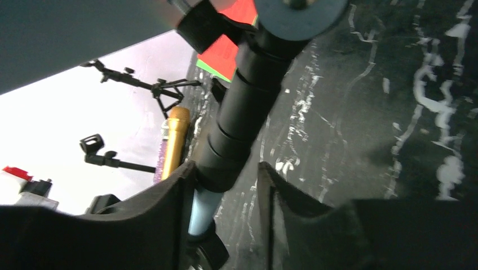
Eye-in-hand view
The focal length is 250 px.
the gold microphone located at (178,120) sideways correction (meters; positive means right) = -0.117
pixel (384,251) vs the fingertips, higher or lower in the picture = lower
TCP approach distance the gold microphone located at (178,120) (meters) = 0.276
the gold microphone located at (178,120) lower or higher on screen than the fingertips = higher
